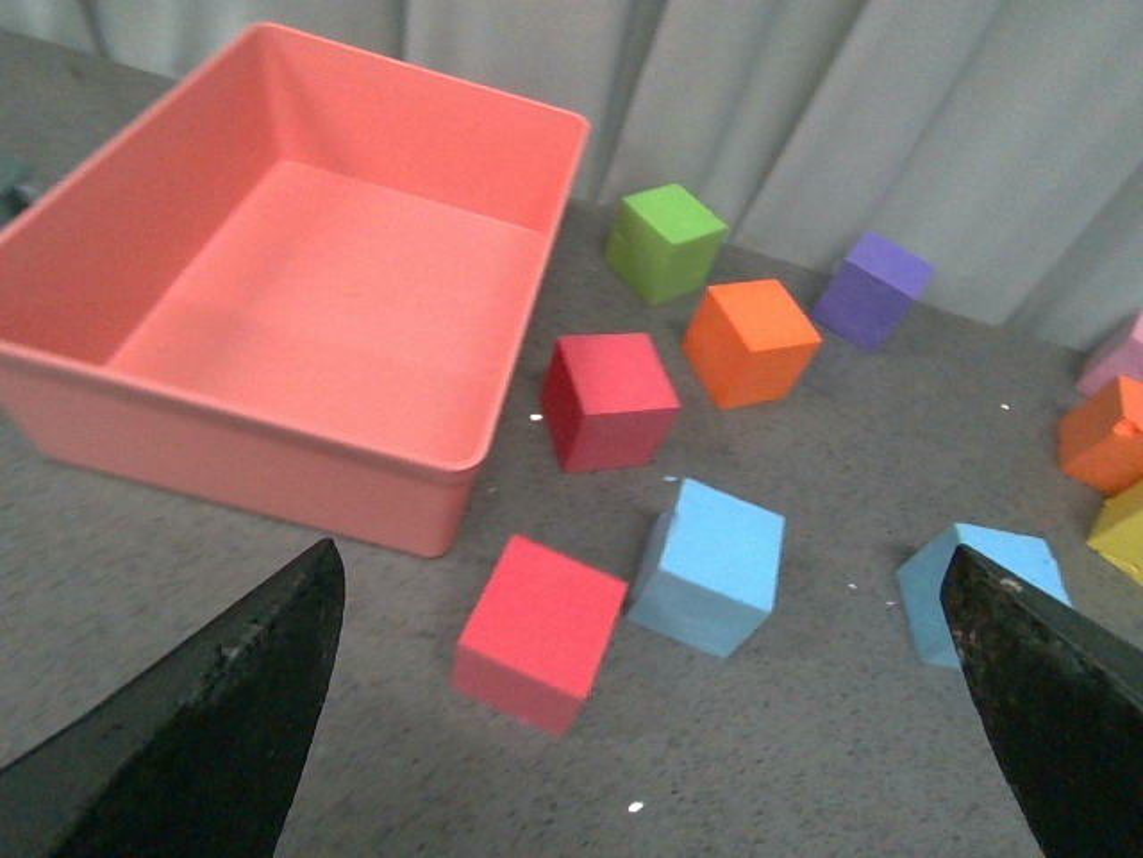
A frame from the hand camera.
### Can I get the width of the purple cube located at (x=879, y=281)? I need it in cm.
6.3

